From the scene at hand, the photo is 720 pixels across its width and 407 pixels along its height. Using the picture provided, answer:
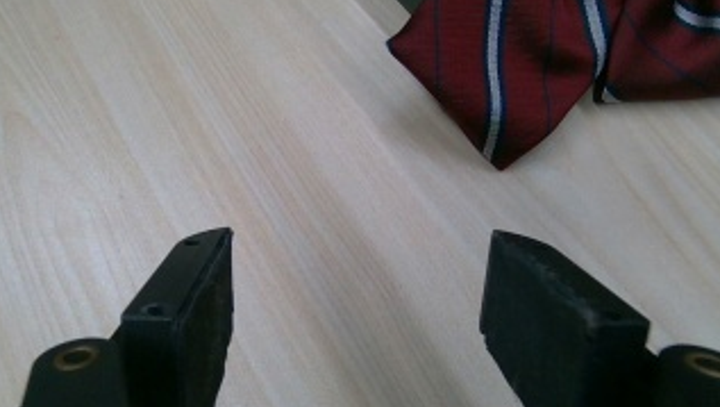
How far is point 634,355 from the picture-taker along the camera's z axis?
0.072 metres

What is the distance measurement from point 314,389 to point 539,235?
94 millimetres

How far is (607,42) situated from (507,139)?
0.151 ft

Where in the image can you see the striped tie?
[557,32]

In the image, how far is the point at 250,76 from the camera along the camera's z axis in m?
0.197

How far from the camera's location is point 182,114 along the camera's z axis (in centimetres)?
19.2

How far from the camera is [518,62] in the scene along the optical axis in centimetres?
17.3

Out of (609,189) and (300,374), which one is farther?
(609,189)

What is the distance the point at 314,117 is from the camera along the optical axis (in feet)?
0.629

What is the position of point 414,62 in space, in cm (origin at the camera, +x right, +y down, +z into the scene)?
(1.7, -4.6, 16.7)

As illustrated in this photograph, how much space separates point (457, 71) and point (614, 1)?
0.189 ft

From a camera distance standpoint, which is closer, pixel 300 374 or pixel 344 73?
pixel 300 374

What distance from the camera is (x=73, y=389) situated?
0.187ft

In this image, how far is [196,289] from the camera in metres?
0.077

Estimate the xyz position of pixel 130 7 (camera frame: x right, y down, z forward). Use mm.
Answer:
(-99, -85, 208)

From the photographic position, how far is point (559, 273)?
8.4 cm

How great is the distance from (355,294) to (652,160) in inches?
4.58
